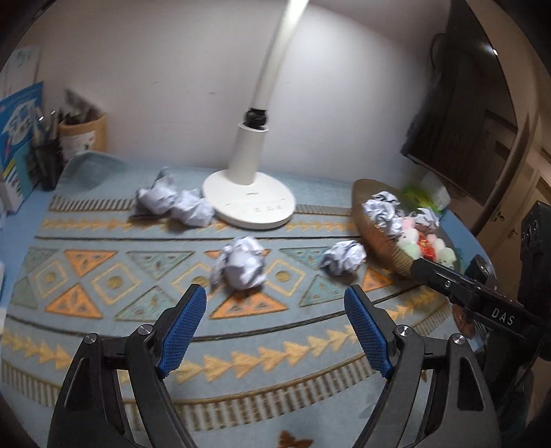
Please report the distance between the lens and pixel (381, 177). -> 552 millimeters.
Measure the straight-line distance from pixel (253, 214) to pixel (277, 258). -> 75 millimeters.
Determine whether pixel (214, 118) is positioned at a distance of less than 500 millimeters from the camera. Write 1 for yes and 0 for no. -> 1
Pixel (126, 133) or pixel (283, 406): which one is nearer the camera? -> Pixel (283, 406).
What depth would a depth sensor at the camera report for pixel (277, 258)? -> 278 millimeters.
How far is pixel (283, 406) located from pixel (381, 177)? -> 600 millimeters.
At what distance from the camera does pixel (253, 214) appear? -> 307 millimeters.
